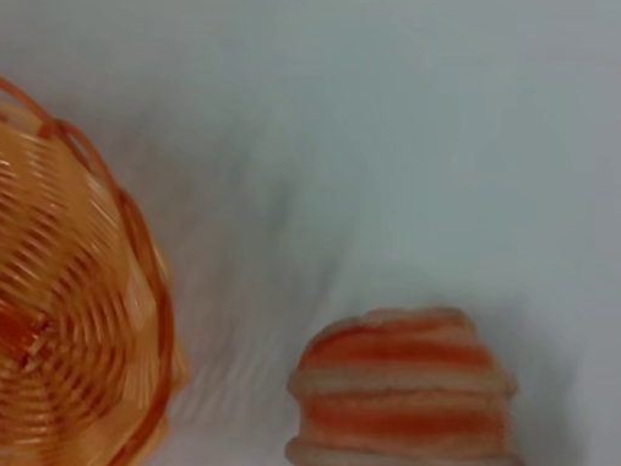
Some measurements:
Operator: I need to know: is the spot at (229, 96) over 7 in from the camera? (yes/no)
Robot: yes
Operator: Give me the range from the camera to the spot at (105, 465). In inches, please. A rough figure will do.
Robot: 8 in
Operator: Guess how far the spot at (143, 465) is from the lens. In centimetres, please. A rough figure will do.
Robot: 23 cm
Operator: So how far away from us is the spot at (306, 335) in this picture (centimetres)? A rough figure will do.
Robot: 23 cm
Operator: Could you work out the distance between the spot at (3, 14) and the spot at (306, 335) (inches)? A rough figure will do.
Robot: 7 in
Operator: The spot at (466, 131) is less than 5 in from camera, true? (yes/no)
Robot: no
